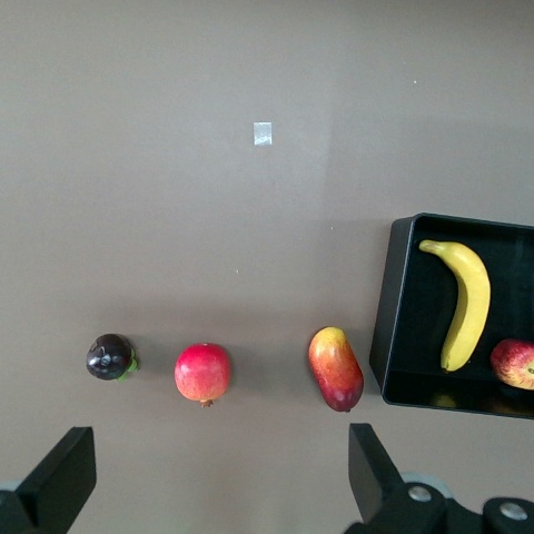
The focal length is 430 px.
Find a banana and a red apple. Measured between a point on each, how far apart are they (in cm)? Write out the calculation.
Banana: pixel (466, 327), depth ≈ 57.9 cm
Red apple: pixel (523, 364), depth ≈ 57.5 cm
Gap across the image ≈ 9.0 cm
Depth gap = 57.9 − 57.5 = 0.4 cm
Total distance = √(gap across the image² + depth gap²) = √(9.0² + 0.4²) = 9.0 cm
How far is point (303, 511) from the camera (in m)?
0.678
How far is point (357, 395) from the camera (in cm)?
58.8
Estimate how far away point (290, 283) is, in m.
0.617
